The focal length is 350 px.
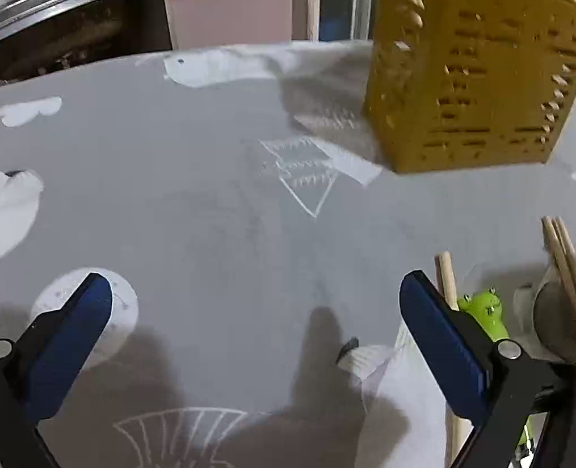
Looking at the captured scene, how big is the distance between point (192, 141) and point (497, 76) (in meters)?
0.197

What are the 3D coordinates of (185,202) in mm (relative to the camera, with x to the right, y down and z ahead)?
(-57, -17, 189)

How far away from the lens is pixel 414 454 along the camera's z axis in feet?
0.378

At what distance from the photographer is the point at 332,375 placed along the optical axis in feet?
0.453

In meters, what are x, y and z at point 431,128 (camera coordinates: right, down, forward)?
(0.086, -0.059, 0.187)

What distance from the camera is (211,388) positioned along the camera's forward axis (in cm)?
13.1

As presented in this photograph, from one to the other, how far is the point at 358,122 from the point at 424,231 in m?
0.100

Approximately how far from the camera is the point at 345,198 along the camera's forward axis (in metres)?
0.196

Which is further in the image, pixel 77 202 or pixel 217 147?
pixel 217 147

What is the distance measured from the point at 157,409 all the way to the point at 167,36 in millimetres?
997

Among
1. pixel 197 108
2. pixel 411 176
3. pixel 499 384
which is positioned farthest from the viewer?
pixel 197 108

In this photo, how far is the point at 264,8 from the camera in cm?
103.8

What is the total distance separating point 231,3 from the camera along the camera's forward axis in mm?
925

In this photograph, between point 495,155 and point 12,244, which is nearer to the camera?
point 12,244

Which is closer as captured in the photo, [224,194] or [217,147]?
[224,194]

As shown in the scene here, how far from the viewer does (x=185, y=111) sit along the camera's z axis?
0.239 m

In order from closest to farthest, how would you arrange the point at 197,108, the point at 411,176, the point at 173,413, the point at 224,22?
the point at 173,413
the point at 411,176
the point at 197,108
the point at 224,22

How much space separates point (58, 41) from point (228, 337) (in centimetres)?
91.7

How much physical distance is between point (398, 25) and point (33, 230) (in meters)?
0.248

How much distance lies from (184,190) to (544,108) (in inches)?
9.75

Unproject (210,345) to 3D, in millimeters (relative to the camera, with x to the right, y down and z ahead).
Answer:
(-32, 48, 143)

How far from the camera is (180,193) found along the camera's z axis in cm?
19.2

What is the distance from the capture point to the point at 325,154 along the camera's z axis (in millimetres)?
217
